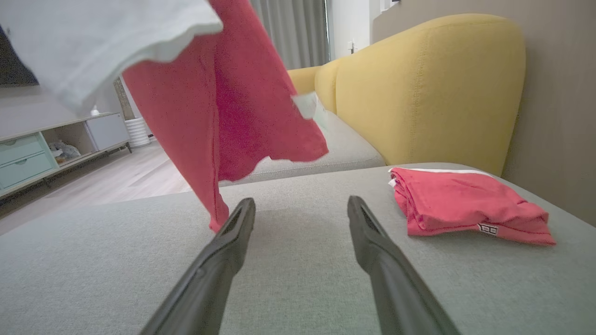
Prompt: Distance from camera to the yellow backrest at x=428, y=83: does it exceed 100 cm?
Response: no

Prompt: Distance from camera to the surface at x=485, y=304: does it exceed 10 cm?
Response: yes

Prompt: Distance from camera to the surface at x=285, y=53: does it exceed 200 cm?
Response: yes

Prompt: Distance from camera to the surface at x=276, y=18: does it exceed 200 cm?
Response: yes

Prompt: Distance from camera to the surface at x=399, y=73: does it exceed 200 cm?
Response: no

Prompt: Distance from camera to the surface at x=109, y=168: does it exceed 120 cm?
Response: yes

